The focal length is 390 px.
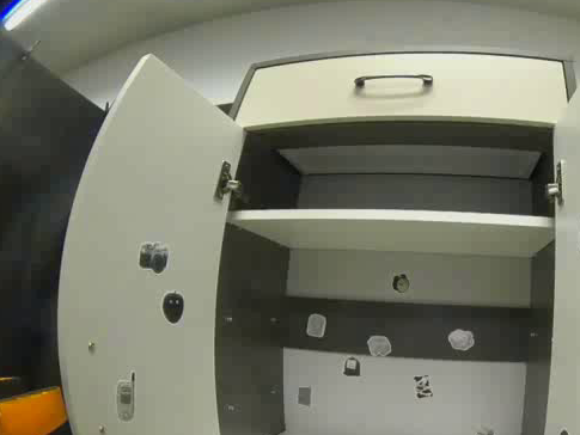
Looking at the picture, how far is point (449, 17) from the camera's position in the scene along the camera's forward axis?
1959 mm

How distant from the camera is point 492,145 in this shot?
559 millimetres

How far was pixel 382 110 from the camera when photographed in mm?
552

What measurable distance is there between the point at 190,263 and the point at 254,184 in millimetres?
221

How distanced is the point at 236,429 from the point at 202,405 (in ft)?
0.450

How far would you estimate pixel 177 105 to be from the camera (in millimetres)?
469

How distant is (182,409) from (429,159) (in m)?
0.620

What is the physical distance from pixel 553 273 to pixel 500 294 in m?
0.215

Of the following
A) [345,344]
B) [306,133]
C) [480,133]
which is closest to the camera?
[480,133]

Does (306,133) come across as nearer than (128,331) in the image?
No

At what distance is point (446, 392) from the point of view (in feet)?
2.029

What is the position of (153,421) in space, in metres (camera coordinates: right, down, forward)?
(-0.193, 0.249, 0.385)

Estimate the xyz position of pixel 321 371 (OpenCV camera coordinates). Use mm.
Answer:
(48, 353, 731)

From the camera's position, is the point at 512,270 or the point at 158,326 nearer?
the point at 158,326

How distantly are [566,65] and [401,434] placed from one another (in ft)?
2.805

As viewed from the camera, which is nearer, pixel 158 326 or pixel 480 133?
pixel 158 326

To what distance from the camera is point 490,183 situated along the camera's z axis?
69.3 centimetres

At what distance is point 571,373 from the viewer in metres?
0.272

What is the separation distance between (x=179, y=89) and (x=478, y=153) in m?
0.499

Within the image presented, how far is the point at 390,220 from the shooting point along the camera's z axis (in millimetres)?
521

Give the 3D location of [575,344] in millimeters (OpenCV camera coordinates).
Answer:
(271, 137, 272)

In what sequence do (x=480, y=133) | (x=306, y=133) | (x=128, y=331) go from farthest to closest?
(x=306, y=133)
(x=480, y=133)
(x=128, y=331)

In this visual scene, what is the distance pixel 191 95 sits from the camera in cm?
49.3
